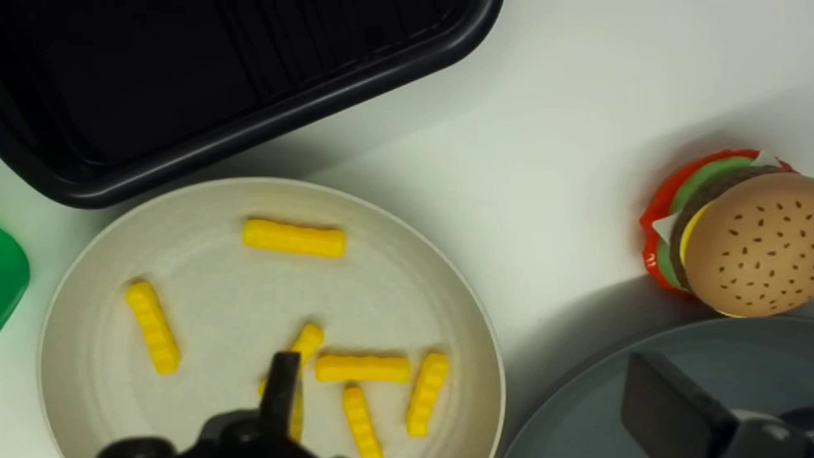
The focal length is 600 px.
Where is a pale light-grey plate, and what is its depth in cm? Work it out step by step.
Location: (211, 301)
Opposite edges: (47, 316), (499, 356)
Size in the image = √((499 − 47)² + (356 − 316)²) = 454 px
Real size ≈ 24.0 cm
Depth = focal length × real size / size in the image = 600 × 24.0 / 454 = 31.7 cm
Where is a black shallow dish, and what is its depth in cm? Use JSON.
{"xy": [187, 82], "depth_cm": 29.3}
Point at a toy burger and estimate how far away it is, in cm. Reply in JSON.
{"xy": [766, 244], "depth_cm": 25.1}
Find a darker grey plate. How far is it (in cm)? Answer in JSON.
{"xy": [579, 448], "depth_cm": 36.1}
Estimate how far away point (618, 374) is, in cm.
33.7
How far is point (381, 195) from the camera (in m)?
0.315
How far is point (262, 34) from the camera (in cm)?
28.3
